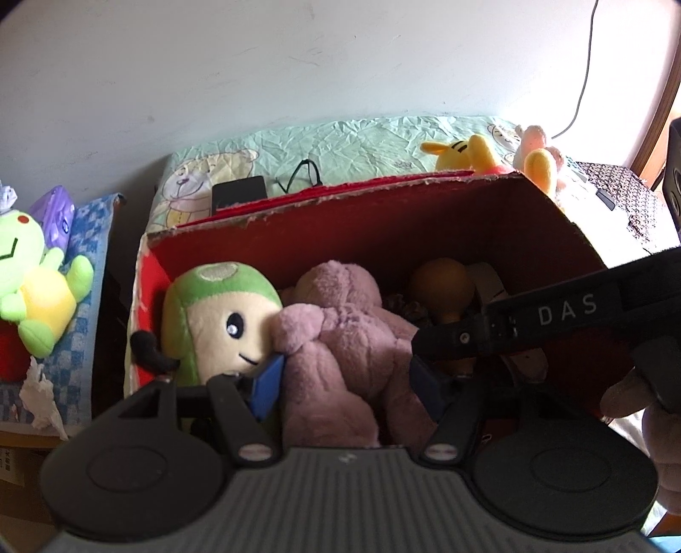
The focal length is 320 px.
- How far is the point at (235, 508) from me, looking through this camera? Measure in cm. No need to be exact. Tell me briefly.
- In camera coordinates, the point at (235, 508) has a depth of 4cm.
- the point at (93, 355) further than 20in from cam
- no
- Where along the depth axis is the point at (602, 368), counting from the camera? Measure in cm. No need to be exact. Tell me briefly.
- The camera sees the point at (602, 368) at a depth of 17cm.
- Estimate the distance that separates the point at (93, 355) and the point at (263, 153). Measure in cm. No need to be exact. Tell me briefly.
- The distance of the point at (93, 355) from the point at (263, 153) is about 38cm.
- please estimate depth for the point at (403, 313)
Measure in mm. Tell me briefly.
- From the lens, the point at (403, 313) is about 244mm away.
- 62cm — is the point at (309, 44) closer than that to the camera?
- yes
